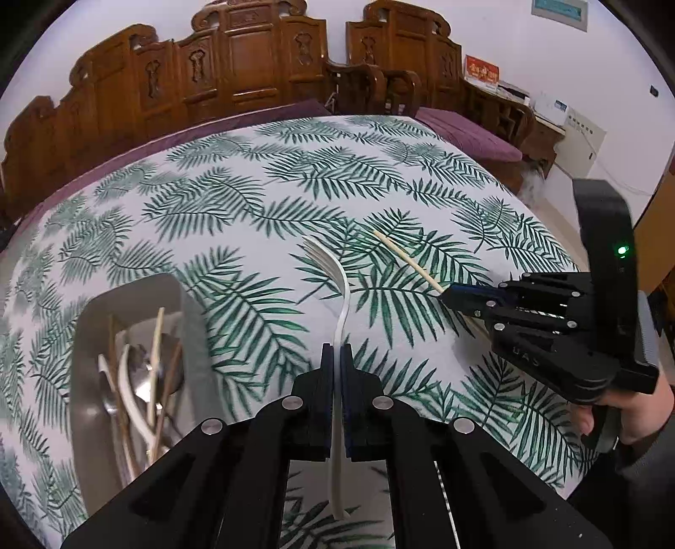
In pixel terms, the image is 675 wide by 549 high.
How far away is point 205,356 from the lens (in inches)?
7.05

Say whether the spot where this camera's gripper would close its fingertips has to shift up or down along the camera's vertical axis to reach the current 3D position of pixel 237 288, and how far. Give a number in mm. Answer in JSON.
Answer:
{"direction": "up", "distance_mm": 34}

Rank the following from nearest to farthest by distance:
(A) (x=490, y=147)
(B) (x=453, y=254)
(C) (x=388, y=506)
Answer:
(C) (x=388, y=506) < (B) (x=453, y=254) < (A) (x=490, y=147)

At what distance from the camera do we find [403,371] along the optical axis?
194 mm

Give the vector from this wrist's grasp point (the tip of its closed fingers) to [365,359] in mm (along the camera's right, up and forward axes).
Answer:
(23, -22, 69)

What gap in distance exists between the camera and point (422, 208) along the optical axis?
322 millimetres

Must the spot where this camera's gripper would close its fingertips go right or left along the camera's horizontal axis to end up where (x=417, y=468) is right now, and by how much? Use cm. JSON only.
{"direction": "right", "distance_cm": 2.0}

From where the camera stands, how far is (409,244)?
279 millimetres

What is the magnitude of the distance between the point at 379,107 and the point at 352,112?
0.182 m

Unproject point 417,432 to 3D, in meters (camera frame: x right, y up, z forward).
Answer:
(0.023, -0.042, 0.065)

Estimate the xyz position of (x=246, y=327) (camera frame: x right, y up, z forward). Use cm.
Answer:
(-7.8, -3.4, 21.1)

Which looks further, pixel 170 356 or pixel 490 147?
pixel 490 147

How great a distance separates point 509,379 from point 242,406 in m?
0.228

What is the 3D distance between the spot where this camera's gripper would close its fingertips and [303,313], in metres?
0.096

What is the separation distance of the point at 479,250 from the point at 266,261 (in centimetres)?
24.7

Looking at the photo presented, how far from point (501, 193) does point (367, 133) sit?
300 millimetres

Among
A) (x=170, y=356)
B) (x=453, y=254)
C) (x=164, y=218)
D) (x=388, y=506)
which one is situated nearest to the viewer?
(x=388, y=506)

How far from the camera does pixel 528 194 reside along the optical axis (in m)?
1.261

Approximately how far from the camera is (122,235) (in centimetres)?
27.8

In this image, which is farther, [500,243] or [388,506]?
[500,243]

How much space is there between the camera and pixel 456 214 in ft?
1.053

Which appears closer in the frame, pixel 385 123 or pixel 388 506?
pixel 388 506

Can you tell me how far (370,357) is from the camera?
201 mm

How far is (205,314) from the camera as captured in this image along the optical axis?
0.704ft

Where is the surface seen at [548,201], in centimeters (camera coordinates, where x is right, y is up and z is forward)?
(141.1, 57.5, 123.2)

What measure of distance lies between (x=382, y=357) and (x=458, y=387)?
0.070 meters

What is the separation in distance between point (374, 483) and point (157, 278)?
0.225 meters
